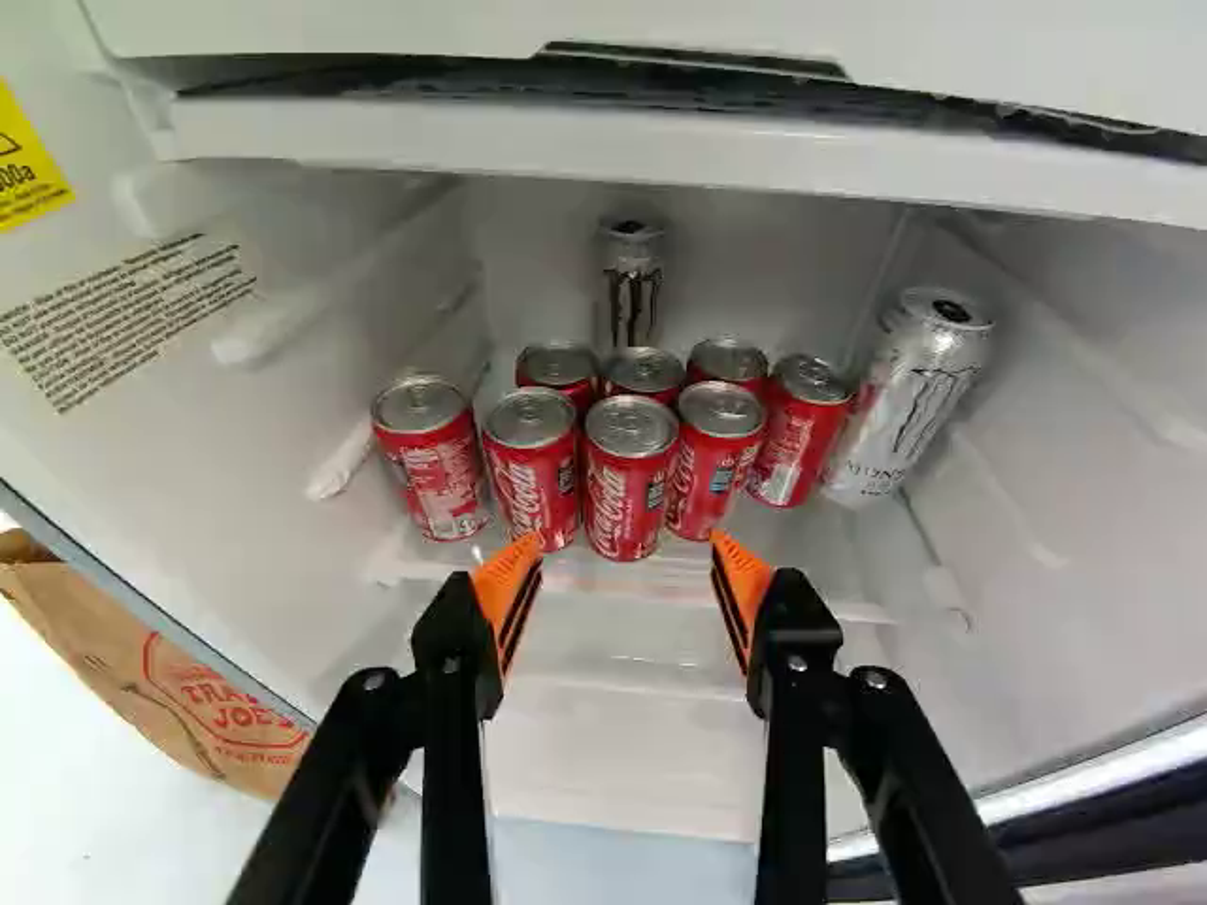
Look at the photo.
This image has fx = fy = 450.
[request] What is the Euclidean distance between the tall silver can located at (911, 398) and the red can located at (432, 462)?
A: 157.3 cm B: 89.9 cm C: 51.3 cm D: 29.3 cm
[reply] D
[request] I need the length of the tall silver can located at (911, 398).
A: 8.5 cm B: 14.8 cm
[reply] B
